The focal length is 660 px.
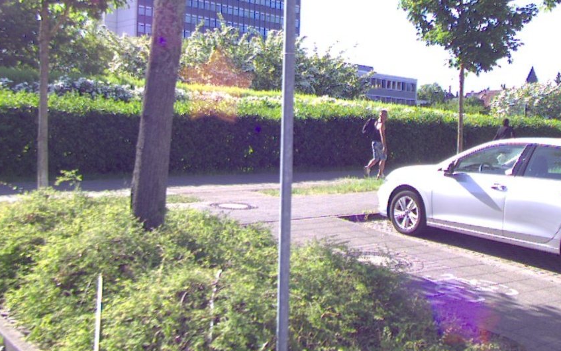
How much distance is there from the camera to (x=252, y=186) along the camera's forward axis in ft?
42.5

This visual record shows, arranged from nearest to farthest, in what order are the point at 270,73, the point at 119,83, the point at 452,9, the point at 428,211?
the point at 428,211
the point at 452,9
the point at 119,83
the point at 270,73

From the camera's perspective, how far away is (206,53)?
36.5m

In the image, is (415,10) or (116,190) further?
(415,10)

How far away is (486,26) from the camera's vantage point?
1579 cm

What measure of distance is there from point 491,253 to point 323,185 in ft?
18.2

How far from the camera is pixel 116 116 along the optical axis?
1382 centimetres

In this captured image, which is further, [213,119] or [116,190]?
[213,119]

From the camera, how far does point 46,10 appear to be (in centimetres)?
907

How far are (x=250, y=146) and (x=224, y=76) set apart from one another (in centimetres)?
1951

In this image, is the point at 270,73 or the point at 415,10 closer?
the point at 415,10

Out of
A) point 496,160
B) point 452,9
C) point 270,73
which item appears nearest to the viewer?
point 496,160

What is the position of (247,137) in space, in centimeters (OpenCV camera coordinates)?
(-82, -92, 1621)

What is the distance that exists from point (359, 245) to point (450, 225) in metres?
1.44

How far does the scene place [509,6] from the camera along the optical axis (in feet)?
48.2

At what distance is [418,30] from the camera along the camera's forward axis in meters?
16.8

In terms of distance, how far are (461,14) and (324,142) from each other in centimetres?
488

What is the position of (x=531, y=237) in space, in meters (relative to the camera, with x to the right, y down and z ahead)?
(2.90, 0.69, 7.63)

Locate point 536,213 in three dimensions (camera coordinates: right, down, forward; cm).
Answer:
(293, 41, 755)

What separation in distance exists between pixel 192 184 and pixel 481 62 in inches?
303

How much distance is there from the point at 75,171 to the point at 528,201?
5023mm

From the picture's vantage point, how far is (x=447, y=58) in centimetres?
1636

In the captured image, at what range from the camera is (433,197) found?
343 inches
